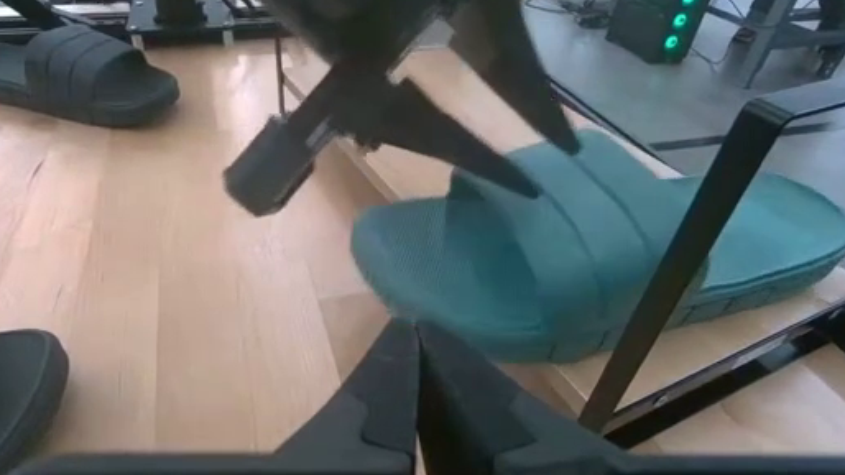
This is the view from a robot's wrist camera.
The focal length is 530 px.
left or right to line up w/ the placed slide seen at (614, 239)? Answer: right
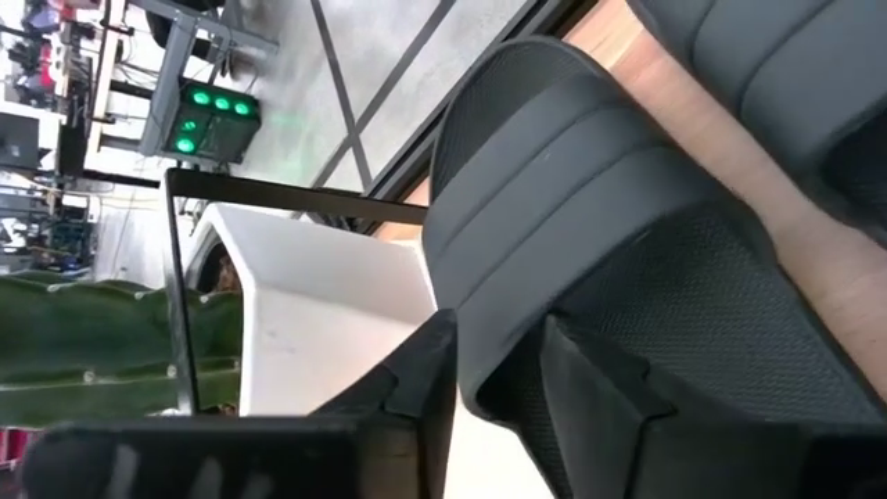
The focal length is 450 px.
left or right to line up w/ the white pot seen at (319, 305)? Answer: left
